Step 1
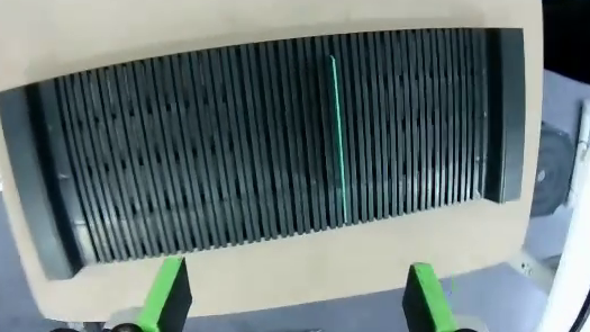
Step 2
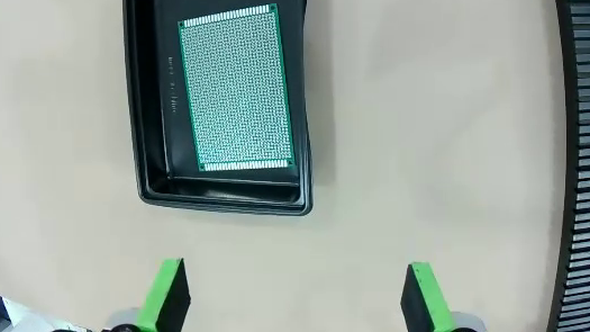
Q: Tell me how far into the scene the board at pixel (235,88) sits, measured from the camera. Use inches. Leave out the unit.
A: 11.7
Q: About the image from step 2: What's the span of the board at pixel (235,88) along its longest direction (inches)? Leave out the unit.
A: 4.7
